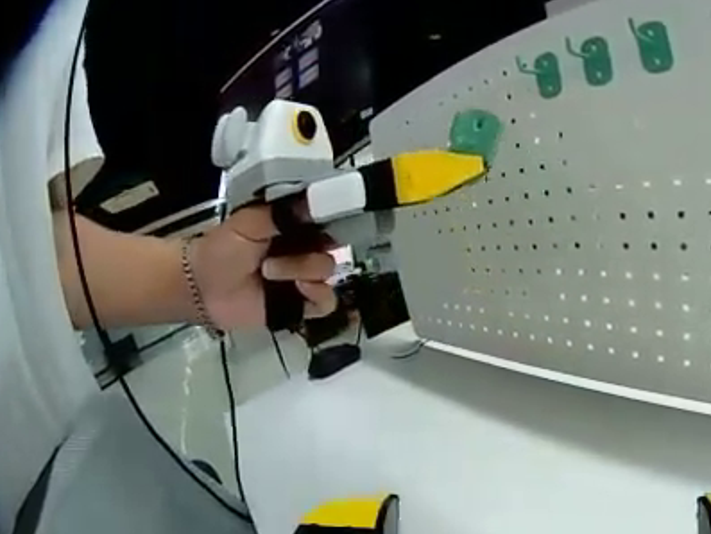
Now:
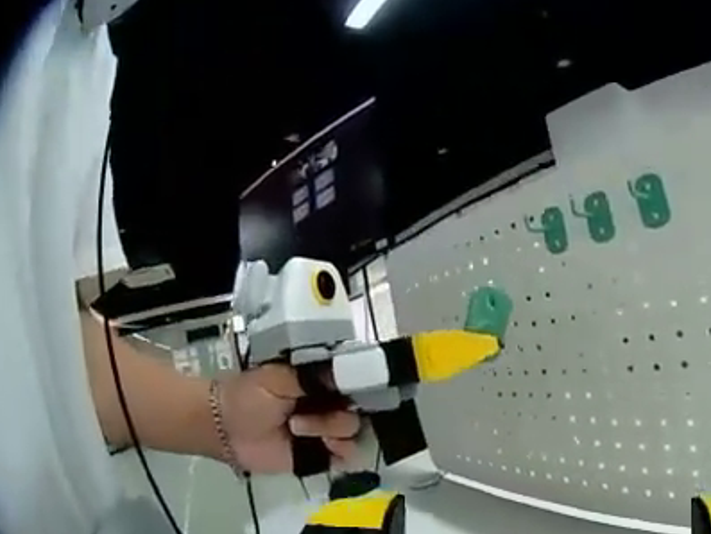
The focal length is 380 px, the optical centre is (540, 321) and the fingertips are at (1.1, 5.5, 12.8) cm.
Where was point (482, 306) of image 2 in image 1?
[468, 128]
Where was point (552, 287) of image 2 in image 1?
[543, 133]
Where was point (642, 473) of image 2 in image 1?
[630, 333]
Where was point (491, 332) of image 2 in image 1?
[477, 152]
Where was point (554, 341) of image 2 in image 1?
[542, 189]
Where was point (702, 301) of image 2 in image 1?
[703, 152]
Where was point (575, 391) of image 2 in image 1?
[563, 242]
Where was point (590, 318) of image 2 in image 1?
[581, 164]
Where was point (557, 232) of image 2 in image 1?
[551, 77]
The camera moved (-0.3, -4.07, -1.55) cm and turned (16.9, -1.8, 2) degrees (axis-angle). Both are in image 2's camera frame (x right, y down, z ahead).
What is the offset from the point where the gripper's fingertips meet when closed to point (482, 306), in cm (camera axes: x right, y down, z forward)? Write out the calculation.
In image 1: (468, 128)
Lens distortion: too large to triangulate
Depth ~ 22.3 cm
Right of the camera = (x - centre x) * depth / focal length = (482 - 540) * 22.3 / 380 = -3.4 cm
Down from the camera = (y - centre y) * depth / focal length = (306 - 321) * 22.3 / 380 = -0.9 cm
From the fingertips = (right, down, depth) - fingertips = (-3.4, -0.9, 22.3) - (1.1, 5.5, 12.8) = (-4.5, -6.4, 9.5) cm
Between the fingers? no
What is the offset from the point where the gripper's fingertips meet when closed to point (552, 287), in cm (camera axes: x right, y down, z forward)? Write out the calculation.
In image 1: (543, 133)
Lens distortion: too large to triangulate
Depth ~ 37.2 cm
Right of the camera = (x - centre x) * depth / focal length = (552 - 540) * 37.2 / 380 = 1.2 cm
Down from the camera = (y - centre y) * depth / focal length = (287 - 321) * 37.2 / 380 = -3.3 cm
From the fingertips = (right, down, depth) - fingertips = (1.2, -3.3, 37.2) - (1.1, 5.5, 12.8) = (0.1, -8.8, 24.4) cm
Between the fingers? no
